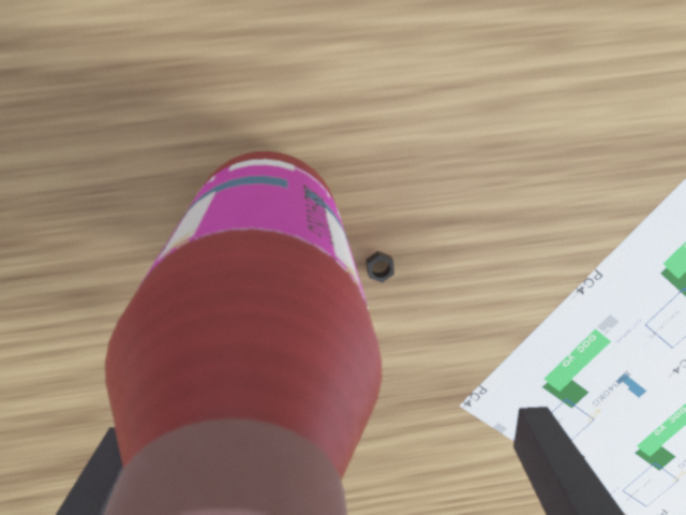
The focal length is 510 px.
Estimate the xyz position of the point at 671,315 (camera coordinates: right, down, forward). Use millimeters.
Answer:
(137, 24, 211)

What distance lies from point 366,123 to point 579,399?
0.15 meters

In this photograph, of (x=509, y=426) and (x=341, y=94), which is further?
(x=509, y=426)

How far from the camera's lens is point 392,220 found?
0.602 feet

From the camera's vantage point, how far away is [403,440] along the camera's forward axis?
0.22 meters

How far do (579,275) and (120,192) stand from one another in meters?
0.17

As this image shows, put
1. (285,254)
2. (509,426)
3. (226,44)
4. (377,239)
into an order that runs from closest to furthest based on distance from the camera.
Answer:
(285,254)
(226,44)
(377,239)
(509,426)

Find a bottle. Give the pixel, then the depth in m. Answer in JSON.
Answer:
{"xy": [244, 353], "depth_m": 0.070}

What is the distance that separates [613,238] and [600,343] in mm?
47

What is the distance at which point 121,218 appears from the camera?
0.17m

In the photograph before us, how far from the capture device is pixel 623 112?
177 mm

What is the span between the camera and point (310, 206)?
0.402ft

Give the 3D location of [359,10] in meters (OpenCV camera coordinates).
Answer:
(0.005, -0.076, 0.156)

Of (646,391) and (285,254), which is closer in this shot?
(285,254)

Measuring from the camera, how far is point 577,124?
0.580ft

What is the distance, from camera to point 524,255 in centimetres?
19.4

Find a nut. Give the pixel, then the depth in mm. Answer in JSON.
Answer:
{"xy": [384, 274], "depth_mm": 188}

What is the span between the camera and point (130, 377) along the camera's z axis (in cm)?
7.5
